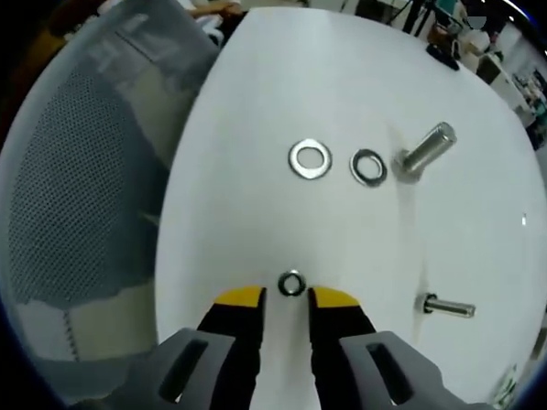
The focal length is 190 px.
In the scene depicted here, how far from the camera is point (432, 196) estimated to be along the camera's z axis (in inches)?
5.38

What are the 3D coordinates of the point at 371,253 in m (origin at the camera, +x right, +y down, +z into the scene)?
(0.072, 0.036, 0.127)

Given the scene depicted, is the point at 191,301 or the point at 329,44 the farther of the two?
the point at 329,44

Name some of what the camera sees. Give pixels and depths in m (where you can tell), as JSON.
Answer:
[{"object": "mesh chair", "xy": [81, 190]}, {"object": "small washer", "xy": [293, 282], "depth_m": 0.125}]

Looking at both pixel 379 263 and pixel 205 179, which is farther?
pixel 205 179

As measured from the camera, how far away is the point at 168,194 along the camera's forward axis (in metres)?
0.146

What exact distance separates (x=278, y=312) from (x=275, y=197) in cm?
8.3

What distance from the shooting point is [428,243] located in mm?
125

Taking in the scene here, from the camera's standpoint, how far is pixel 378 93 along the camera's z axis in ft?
0.564

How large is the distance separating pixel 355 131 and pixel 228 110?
4.75 inches

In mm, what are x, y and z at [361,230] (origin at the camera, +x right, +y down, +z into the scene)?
(65, 19, 132)

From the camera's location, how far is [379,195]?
0.457 feet

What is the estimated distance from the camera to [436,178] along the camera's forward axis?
14.2 cm

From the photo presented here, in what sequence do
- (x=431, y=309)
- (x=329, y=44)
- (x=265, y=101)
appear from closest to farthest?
1. (x=431, y=309)
2. (x=265, y=101)
3. (x=329, y=44)

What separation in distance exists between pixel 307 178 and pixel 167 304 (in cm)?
14.9

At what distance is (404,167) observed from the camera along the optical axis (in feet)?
0.446

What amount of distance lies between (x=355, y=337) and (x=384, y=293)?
0.080 m

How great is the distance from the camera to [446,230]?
127 millimetres
